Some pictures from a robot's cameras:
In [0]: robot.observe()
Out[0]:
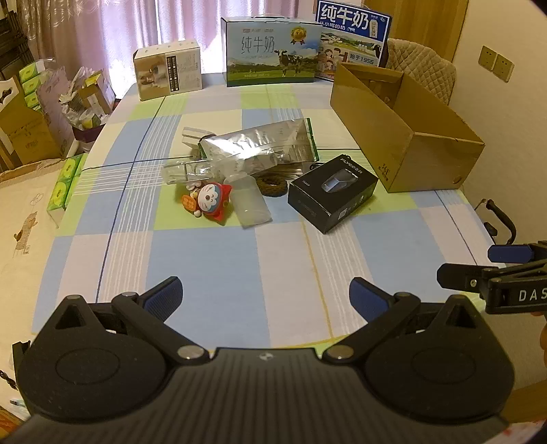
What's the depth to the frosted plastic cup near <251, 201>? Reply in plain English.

The distance between the camera and the frosted plastic cup near <251, 201> comes out to 0.381 meters.

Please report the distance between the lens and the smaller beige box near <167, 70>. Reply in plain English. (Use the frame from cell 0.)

The camera sees the smaller beige box near <167, 70> at a depth of 0.562 meters.

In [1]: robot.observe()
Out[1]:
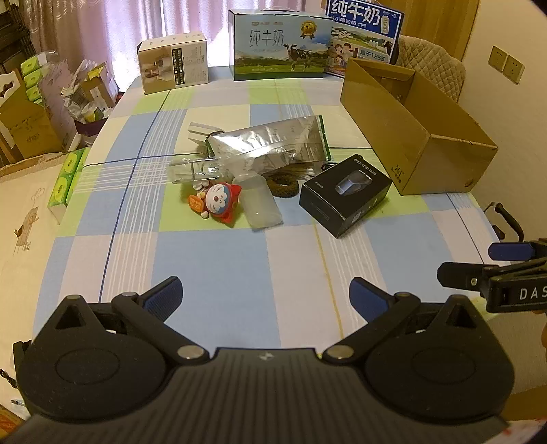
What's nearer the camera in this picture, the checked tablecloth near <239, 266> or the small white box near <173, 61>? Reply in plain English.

Of the small white box near <173, 61> and the checked tablecloth near <239, 266>, the one nearer the lens is the checked tablecloth.

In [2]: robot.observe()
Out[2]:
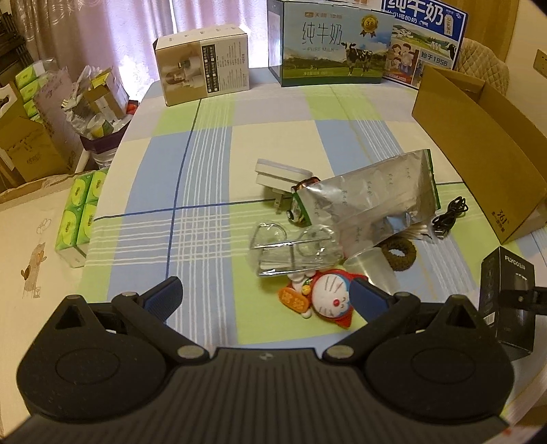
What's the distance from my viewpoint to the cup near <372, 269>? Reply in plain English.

The camera is separated from the cup near <372, 269> by 0.231 meters.

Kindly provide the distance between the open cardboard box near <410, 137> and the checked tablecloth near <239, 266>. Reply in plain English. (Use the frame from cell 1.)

As the crow flies, the open cardboard box near <410, 137> to the checked tablecloth near <239, 266> is 0.327 meters.

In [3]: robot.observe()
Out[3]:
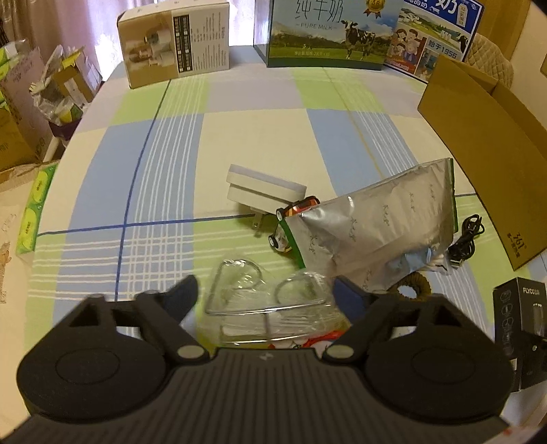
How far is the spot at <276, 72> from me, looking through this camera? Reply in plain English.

The depth of the spot at <276, 72> is 0.406 meters.

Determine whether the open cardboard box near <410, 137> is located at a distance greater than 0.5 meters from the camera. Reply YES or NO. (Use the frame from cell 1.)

NO

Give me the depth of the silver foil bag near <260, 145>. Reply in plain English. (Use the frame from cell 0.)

From the lens, the silver foil bag near <260, 145> is about 0.390 meters away.

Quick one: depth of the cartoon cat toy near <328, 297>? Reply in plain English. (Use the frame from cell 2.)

The range from the camera to the cartoon cat toy near <328, 297> is 0.201 meters.

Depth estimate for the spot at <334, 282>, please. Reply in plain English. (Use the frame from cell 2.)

The camera sees the spot at <334, 282> at a depth of 0.204 meters.

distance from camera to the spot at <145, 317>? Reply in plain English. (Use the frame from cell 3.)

Judging by eye, the spot at <145, 317> is 0.075 meters from the camera.

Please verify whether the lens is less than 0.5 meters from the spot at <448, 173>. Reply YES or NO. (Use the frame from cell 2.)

YES

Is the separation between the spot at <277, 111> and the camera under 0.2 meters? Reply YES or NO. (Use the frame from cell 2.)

NO

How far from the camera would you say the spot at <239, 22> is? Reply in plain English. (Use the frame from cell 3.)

The distance between the lens and the spot at <239, 22> is 1.047 meters.

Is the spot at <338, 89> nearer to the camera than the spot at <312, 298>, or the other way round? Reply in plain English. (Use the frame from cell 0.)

Of the spot at <312, 298> and the spot at <338, 89>, the one in front from the camera's view is the spot at <312, 298>.

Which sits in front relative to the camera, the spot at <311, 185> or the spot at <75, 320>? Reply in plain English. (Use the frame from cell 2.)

Looking at the spot at <311, 185> and the spot at <75, 320>, what sits nearer the lens is the spot at <75, 320>.

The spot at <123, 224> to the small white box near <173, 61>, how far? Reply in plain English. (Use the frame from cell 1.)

The straight-line distance between the spot at <123, 224> and the small white box near <173, 61> is 0.457 meters.

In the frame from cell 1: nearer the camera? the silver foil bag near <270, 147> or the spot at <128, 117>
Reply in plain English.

Between the silver foil bag near <270, 147> and the spot at <128, 117>, the one that comes first in depth is the silver foil bag near <270, 147>.

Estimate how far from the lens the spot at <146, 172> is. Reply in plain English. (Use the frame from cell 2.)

The camera is separated from the spot at <146, 172> by 0.355 meters.

